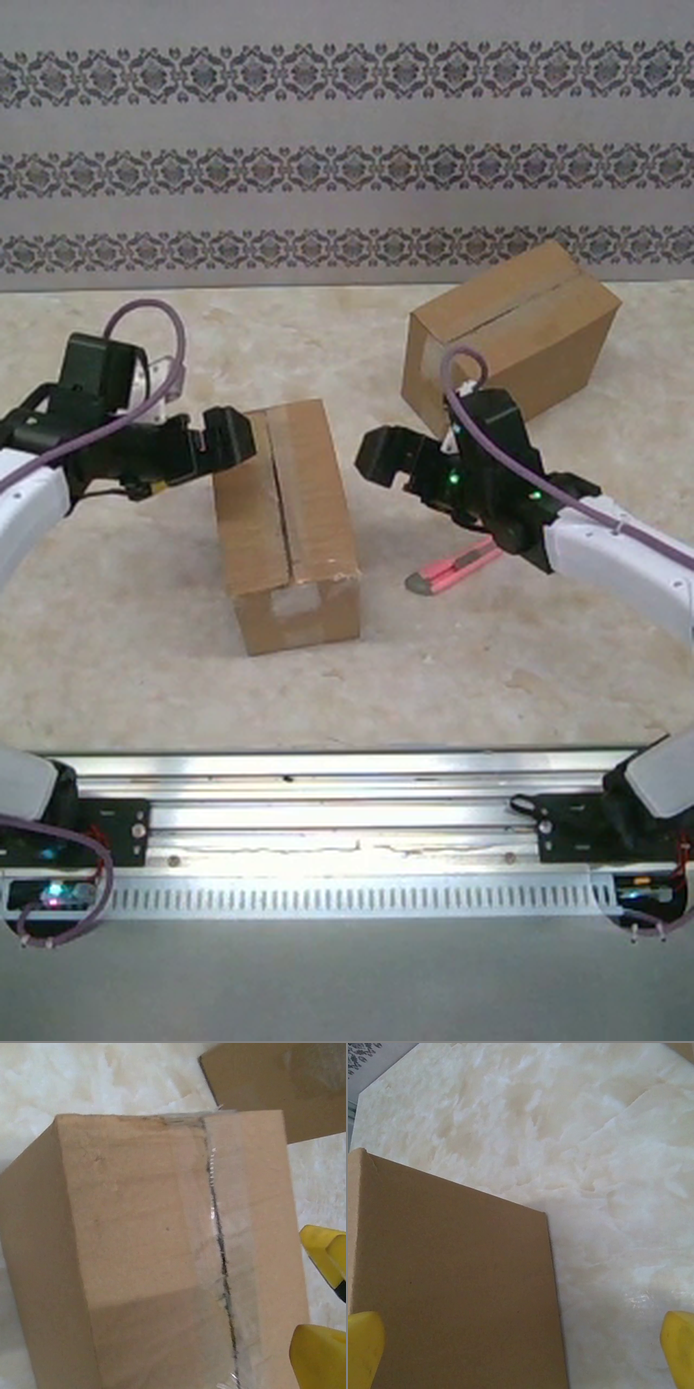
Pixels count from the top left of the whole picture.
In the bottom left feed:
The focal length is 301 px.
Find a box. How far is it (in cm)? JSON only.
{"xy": [151, 1272], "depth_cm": 11.9}
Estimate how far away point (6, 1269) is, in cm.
23.8
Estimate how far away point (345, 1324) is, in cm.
58.0
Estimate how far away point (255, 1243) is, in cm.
15.3
